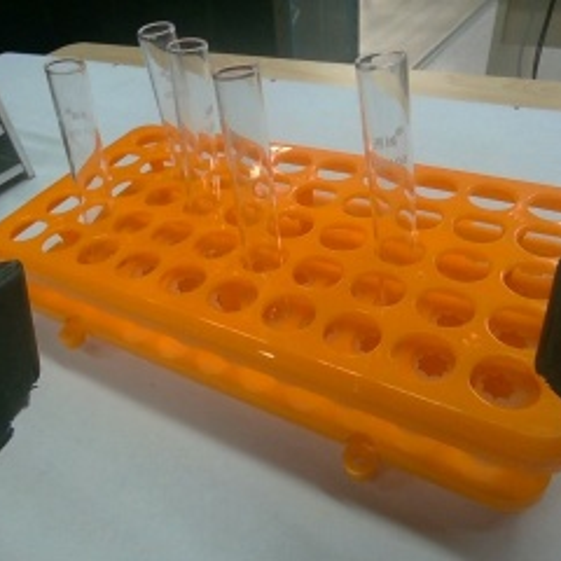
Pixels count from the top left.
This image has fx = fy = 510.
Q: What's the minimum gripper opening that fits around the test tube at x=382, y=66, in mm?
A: 14 mm
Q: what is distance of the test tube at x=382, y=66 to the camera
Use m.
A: 0.15 m
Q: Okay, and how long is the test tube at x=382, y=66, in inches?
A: 3 in
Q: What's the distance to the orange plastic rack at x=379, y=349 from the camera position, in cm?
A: 15 cm
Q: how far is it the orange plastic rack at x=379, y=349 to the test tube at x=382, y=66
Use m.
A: 0.08 m
